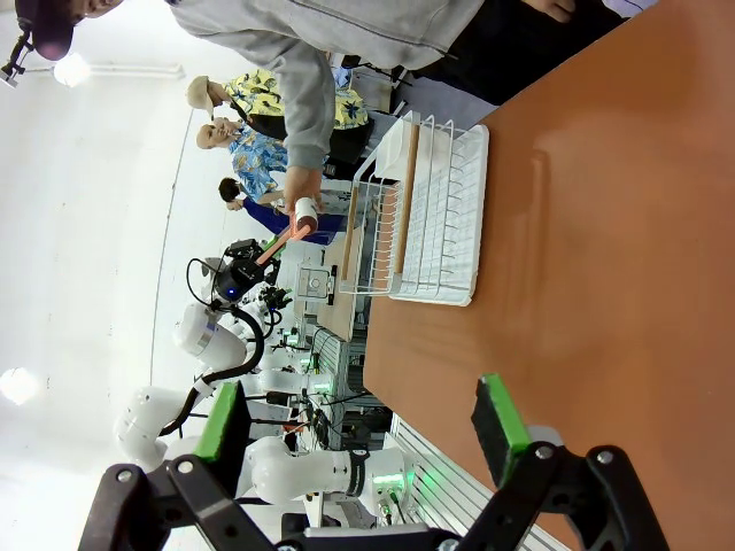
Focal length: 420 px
Estimate the distance between the camera and pixel (117,202). Reply in plain English. -> From where the picture was taken, pixel (117,202) is about 11ft away.
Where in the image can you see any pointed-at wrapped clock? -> I can't see the pointed-at wrapped clock here.
